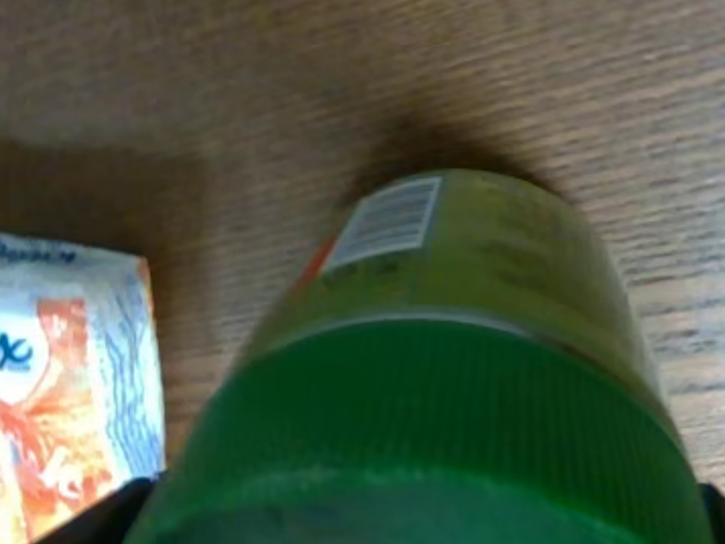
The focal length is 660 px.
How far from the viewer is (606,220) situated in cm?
12.4

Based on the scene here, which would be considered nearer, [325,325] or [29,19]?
[325,325]

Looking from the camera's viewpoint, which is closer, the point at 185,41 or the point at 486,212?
the point at 486,212

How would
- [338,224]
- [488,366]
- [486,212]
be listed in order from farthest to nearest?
[338,224] > [486,212] > [488,366]

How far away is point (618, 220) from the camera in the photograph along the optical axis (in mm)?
124

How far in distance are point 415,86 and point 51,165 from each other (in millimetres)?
79

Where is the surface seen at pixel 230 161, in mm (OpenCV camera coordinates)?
(-26, -22, 135)

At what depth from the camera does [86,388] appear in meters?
0.133

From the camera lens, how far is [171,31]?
126 millimetres

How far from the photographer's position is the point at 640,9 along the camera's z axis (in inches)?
4.26

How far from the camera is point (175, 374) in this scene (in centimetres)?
16.1

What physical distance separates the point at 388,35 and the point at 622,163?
0.160ft

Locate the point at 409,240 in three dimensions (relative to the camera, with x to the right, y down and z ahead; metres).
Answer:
(0.007, -0.004, 0.091)

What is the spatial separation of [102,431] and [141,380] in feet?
0.042

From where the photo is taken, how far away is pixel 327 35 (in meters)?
0.121

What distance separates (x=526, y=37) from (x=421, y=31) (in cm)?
1.9

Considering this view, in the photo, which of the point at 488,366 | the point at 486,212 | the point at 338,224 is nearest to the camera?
the point at 488,366

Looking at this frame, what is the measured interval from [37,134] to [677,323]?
13.8 centimetres

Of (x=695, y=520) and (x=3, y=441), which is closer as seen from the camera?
(x=695, y=520)

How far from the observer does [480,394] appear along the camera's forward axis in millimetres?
61

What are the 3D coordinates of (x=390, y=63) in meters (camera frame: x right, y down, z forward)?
(0.005, -0.038, 0.121)

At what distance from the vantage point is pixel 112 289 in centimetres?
13.3
